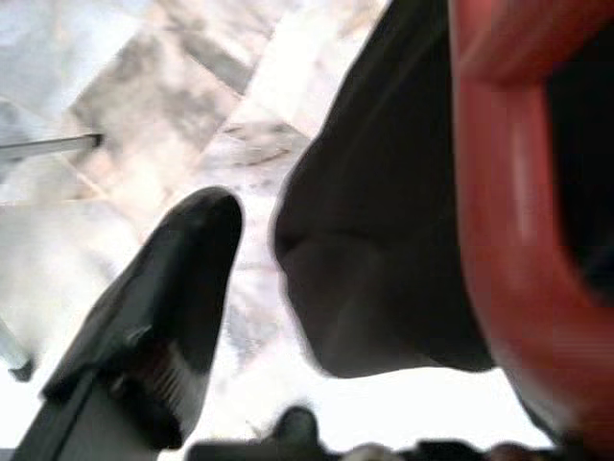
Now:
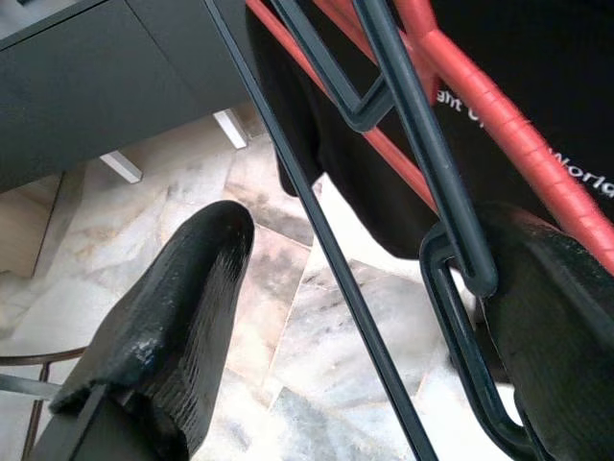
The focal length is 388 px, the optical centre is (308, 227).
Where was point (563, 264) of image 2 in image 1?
on the gripper
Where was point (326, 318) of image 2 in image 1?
[238, 175]
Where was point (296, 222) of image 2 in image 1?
[233, 64]
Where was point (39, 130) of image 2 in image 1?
out of view
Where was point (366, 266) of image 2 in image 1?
[298, 133]
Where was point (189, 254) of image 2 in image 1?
on the gripper
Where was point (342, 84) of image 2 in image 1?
moved
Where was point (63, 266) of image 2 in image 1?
out of view
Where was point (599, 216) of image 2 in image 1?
moved
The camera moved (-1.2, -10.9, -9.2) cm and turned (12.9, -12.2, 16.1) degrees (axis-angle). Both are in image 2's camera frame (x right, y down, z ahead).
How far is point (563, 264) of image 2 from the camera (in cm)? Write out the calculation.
Match in image 1: it moves with the camera, so can't triangulate
Estimated depth ~ 6.5 cm
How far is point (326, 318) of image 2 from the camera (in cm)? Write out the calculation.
Match in image 1: (238, 175)
Lens distortion: small
Without the rotation = (238, 175) rotated by (-12.9, 12.2, -16.1) degrees = (321, 272)
Disparity in y = 272 - 318 = -46 px
Pixels from centre = 272 - 227 = 45 px
Depth = (focal length * move down - pixels from centre * move ahead) / disparity = (388 * (-10.9) - 45 * (-9.2)) / (-46) = (-4229.2 - (-414)) / (-46) = -3815.2 / (-46) = 82.9 cm
